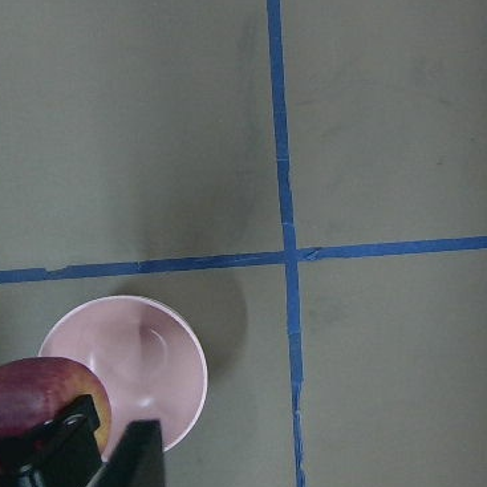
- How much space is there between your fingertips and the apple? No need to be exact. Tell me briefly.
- 24 centimeters from the fingertips.
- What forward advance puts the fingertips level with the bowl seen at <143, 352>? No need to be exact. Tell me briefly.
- 31 centimeters along the approach axis.
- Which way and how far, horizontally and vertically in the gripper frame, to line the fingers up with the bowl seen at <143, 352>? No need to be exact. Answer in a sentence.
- Shift 14 centimeters to the left and 9 centimeters down.
